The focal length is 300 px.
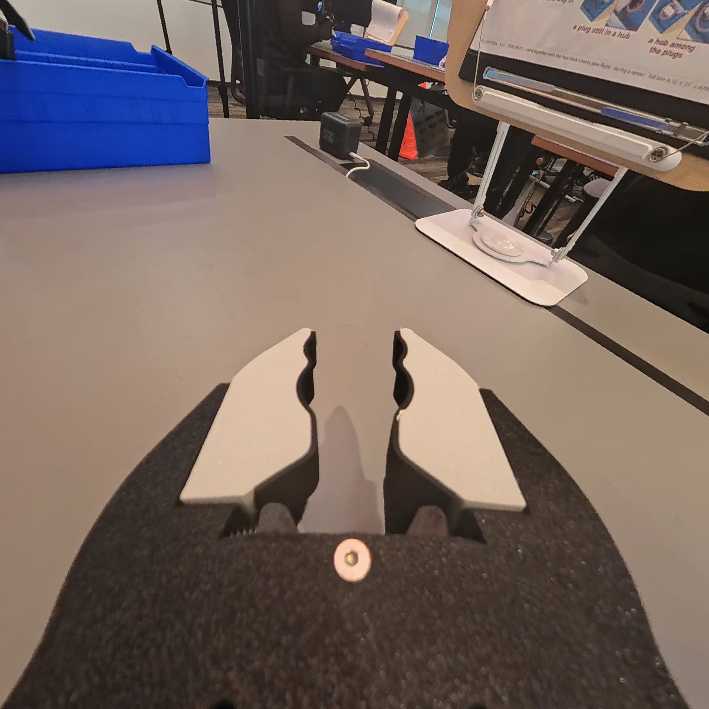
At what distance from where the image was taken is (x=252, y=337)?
0.248 meters

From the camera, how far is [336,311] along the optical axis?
0.947 feet

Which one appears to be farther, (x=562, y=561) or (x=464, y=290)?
(x=464, y=290)

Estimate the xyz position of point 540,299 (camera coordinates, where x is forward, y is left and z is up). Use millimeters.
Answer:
(362, -227, 67)

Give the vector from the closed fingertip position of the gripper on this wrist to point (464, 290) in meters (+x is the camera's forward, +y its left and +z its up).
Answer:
(0.209, -0.130, 0.067)

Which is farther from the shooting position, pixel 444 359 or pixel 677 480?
pixel 677 480

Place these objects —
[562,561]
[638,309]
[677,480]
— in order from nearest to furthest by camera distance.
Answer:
[562,561], [677,480], [638,309]

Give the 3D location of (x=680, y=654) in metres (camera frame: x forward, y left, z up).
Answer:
(0.155, -0.170, -0.156)

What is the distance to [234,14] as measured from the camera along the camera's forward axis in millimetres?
1817

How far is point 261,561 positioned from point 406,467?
3.5 cm

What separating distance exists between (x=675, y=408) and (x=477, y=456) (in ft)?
1.130

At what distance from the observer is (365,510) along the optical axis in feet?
0.574

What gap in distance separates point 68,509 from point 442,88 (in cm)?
250.8

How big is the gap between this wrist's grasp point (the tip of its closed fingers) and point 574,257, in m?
1.174

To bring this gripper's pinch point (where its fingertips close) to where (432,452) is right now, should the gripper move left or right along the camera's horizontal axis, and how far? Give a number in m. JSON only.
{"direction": "right", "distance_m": 0.019}

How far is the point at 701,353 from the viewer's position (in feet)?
1.149

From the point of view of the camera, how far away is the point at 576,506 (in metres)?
0.062

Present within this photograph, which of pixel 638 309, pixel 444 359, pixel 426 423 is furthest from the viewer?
pixel 638 309

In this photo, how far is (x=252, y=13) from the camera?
96.2 centimetres

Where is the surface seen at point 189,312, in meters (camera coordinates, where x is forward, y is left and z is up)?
(0.253, 0.140, 0.035)

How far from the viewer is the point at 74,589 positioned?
0.048 metres

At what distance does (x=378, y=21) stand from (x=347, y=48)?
2.191 ft

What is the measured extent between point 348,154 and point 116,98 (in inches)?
14.66

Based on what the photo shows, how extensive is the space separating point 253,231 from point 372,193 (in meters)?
0.245

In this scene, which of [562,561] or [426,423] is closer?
[562,561]

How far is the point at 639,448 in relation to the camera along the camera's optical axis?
241mm

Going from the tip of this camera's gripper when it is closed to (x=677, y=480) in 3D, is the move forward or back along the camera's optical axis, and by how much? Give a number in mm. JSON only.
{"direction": "forward", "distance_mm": 83}
